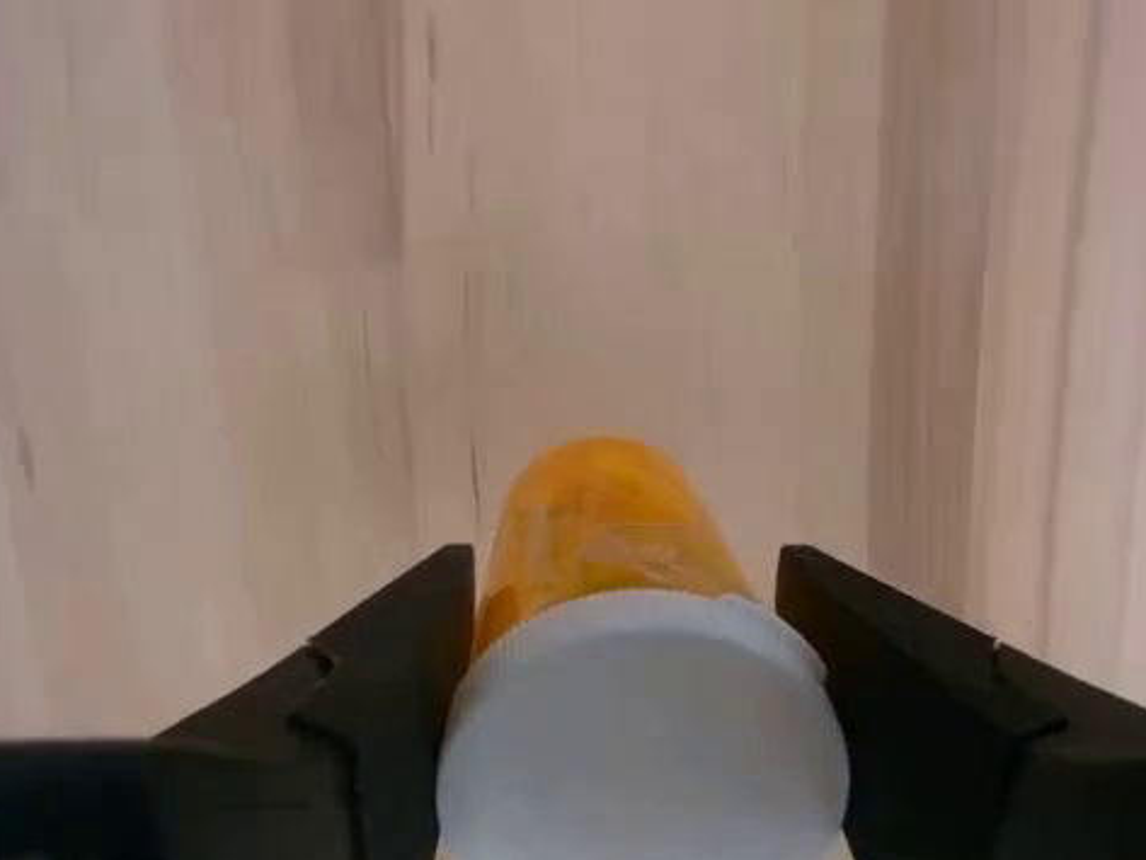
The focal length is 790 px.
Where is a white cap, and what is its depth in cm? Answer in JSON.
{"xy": [645, 754], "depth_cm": 7.1}
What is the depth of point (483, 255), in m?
0.180
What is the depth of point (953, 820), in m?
0.068
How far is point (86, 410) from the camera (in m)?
0.178
